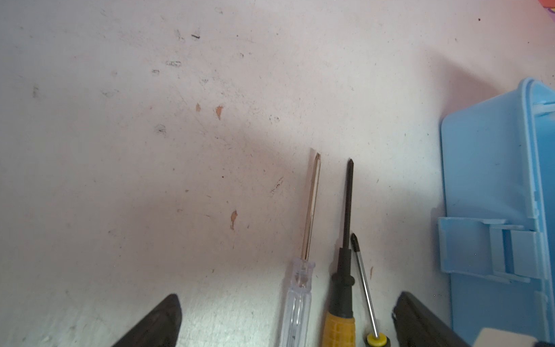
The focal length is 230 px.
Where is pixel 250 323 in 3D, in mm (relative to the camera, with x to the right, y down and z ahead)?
(-16, 87, 140)

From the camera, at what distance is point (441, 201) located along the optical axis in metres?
0.229

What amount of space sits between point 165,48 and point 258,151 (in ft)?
0.257

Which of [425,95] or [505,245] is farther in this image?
[425,95]

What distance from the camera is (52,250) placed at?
0.357 feet

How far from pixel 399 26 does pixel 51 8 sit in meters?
0.270

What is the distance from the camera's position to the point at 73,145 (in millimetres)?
116

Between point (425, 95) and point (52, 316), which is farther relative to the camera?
point (425, 95)

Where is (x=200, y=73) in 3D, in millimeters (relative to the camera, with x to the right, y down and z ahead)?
(-48, -58, 145)

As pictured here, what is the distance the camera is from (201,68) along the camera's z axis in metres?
0.146

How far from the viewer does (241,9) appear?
0.161m

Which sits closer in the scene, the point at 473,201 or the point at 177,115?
the point at 177,115

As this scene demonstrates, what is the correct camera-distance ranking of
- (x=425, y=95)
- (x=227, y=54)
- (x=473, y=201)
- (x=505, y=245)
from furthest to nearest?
(x=425, y=95) > (x=473, y=201) > (x=505, y=245) > (x=227, y=54)

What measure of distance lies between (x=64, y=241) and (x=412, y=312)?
153 mm

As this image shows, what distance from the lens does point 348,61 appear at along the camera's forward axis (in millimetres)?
197

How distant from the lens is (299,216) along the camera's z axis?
162 mm

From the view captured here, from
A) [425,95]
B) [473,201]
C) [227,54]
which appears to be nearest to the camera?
[227,54]

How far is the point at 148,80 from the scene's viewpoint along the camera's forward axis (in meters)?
0.133

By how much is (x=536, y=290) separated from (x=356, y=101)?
0.621 feet

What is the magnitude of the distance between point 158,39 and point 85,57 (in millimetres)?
38

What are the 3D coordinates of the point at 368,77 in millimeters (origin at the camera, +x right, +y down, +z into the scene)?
(83, -81, 205)

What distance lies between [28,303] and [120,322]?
0.122 ft

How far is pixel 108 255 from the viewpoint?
0.117 m
